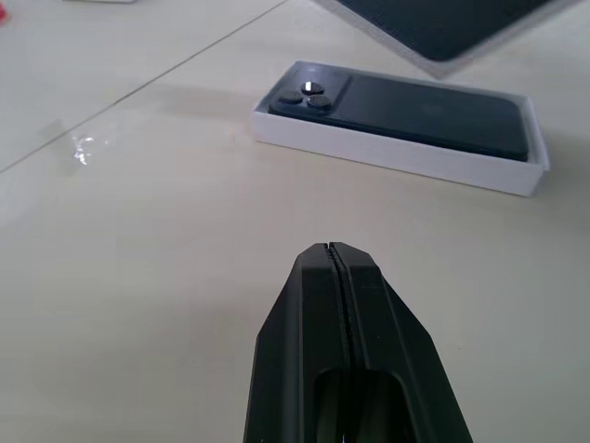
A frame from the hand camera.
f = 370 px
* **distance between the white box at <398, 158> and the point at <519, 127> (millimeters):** 77
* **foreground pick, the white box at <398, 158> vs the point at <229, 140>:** white box at <398, 158>
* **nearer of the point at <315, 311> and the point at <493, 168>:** point at <315, 311>
